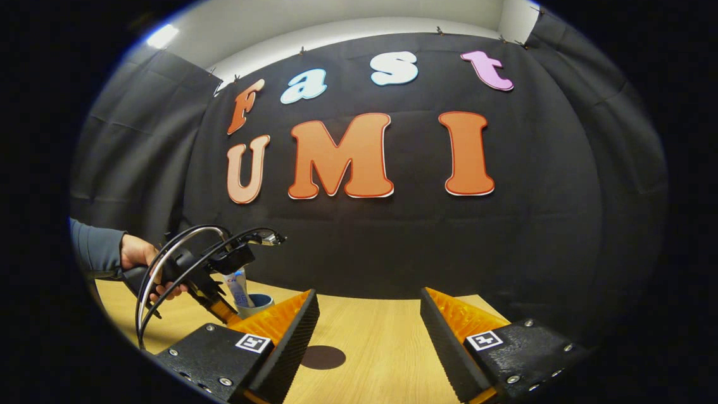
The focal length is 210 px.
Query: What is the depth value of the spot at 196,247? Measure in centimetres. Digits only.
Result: 86.6
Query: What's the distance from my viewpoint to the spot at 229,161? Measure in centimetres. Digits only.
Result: 83.0
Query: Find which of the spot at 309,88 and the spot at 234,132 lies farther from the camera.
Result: spot at 234,132
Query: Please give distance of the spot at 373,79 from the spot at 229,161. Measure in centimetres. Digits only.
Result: 77.1
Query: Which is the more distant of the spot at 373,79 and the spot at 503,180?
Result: spot at 373,79
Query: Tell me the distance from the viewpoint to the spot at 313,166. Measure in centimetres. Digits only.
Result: 66.8
